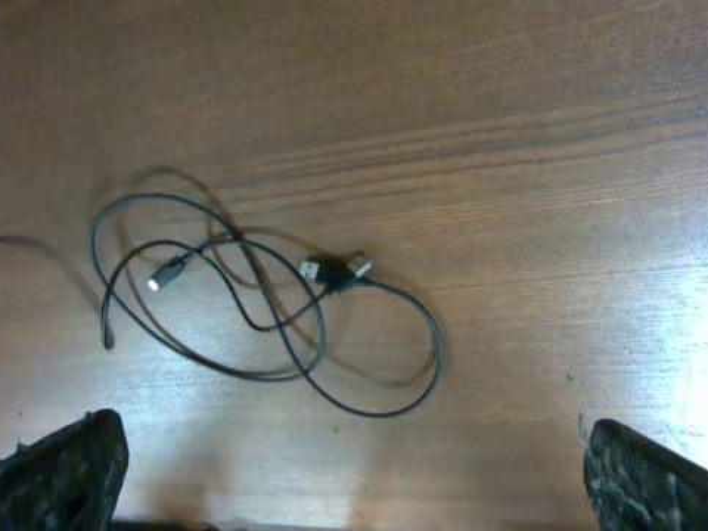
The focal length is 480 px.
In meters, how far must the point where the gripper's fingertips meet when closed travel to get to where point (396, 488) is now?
0.339

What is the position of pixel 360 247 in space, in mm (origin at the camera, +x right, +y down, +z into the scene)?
(5, -12, 320)

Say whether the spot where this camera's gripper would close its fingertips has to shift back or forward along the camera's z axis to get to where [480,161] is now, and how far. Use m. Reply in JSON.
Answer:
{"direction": "forward", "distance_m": 0.183}

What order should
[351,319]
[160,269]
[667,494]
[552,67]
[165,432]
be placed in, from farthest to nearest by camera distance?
[165,432] > [160,269] > [351,319] > [552,67] > [667,494]

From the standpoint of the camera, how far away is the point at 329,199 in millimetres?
313

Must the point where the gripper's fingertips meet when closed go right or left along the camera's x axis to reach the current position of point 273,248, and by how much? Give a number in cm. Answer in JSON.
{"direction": "left", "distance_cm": 5.7}

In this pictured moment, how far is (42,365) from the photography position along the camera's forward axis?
0.460 meters

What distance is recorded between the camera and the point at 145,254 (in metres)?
0.373

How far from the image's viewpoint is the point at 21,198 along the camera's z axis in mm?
386

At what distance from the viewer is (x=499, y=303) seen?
0.308 meters

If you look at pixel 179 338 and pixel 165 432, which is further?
pixel 165 432

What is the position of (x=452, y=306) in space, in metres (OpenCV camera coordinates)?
(0.066, 0.027, 0.319)

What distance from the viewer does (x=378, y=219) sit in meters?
0.309

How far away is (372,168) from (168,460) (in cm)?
35.5

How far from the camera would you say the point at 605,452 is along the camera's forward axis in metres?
0.088

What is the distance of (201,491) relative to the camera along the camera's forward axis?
469mm

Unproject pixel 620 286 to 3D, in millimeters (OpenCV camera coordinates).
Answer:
(160, 13, 284)

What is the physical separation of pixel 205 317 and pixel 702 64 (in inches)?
13.99

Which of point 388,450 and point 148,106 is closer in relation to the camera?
point 148,106

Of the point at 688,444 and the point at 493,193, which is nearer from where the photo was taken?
the point at 493,193

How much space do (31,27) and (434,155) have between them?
28.7 cm

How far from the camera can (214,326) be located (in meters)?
0.382

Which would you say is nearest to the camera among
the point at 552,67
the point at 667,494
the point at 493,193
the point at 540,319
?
the point at 667,494

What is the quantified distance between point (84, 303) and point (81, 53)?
20.2cm

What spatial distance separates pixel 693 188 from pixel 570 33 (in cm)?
10.7

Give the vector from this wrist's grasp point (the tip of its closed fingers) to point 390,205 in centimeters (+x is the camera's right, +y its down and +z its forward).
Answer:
(2.2, -7.2, 20.8)

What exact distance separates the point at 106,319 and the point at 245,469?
0.599 feet
